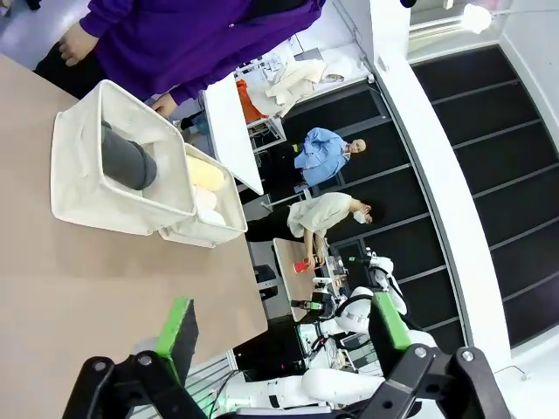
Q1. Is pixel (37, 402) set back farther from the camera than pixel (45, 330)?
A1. nope

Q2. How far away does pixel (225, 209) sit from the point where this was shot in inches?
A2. about 38.8 inches

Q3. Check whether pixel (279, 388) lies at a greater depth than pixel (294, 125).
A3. nope

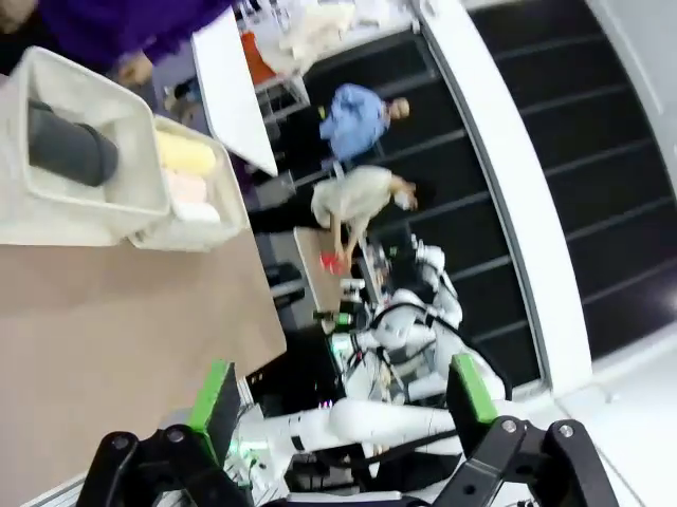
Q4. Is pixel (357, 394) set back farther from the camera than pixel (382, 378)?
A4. nope

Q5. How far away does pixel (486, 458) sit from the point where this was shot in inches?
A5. about 3.3 inches

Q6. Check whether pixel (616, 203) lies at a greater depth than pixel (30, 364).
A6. yep

